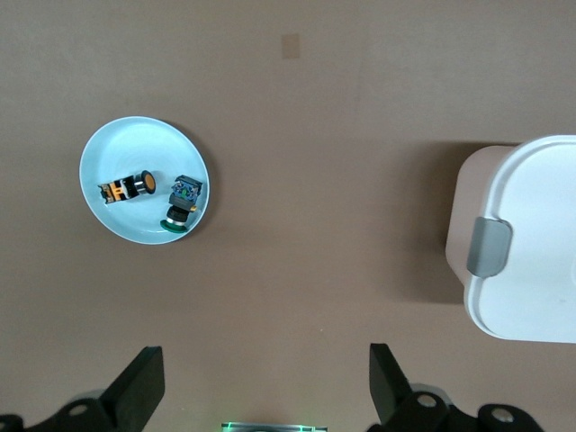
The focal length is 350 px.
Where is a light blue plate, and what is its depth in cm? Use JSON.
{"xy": [129, 146], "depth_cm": 49.6}
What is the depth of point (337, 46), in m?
0.453
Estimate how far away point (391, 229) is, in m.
0.528
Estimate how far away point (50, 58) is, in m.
0.465
